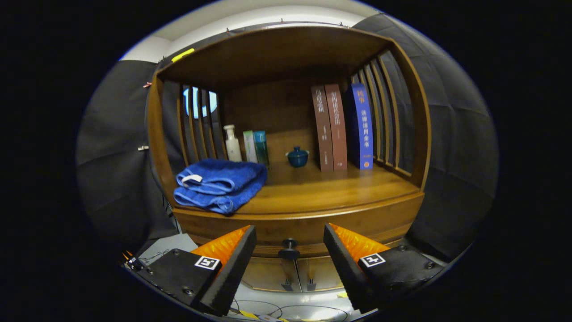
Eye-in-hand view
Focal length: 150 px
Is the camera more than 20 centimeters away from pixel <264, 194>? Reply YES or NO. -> YES
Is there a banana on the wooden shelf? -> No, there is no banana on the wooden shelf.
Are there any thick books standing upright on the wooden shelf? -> Yes, thick books are standing upright on the right side of the shelf.
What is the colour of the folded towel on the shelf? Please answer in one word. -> Blue
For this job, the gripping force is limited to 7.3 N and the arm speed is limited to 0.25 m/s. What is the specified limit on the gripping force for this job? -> The gripping force is limited to 7.3 N.
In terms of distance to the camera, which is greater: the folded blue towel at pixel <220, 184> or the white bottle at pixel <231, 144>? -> That's the white bottle.
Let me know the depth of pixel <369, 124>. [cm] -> It's 32.3 centimeters away.
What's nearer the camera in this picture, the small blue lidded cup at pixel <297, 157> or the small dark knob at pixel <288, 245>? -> The small dark knob, by the look of it.
